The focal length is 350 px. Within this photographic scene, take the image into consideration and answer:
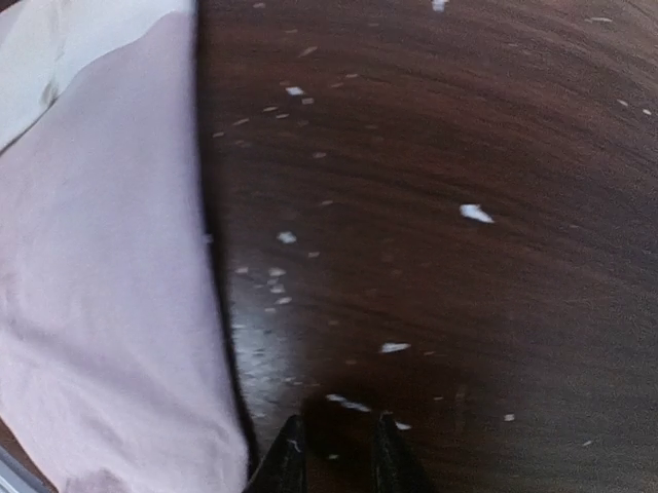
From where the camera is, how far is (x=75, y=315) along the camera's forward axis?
0.327ft

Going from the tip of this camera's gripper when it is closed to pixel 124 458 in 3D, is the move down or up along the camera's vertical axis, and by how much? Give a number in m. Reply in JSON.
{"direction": "down", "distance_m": 0.027}

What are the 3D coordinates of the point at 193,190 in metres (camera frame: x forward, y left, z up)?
(0.097, 0.041, 0.016)

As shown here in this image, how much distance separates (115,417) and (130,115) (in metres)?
0.106

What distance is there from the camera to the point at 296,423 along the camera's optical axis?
8.4cm

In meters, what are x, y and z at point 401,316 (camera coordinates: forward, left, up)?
(0.093, -0.018, -0.020)

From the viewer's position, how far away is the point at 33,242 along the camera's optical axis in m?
0.102

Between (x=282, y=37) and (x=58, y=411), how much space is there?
16.7 centimetres

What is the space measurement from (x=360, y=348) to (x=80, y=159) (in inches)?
4.48

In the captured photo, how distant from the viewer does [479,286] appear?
0.091 m

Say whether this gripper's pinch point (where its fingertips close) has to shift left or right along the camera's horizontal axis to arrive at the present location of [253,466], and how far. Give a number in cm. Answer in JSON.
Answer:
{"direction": "left", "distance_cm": 2.8}

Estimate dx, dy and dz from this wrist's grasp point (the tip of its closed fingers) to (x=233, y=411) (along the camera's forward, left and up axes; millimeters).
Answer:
(4, 32, 4)

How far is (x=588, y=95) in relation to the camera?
0.086 meters

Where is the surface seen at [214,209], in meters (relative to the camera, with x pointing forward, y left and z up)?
(0.097, 0.034, 0.010)

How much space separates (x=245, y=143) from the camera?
0.096m

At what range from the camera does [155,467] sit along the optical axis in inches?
3.83

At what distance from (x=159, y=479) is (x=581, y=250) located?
16.3cm

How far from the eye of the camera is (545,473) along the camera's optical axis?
8.9 cm

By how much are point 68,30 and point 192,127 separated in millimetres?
93

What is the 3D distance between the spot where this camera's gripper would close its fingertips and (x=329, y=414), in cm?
0.6

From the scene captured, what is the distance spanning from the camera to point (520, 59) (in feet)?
0.288

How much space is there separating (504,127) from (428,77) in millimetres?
26
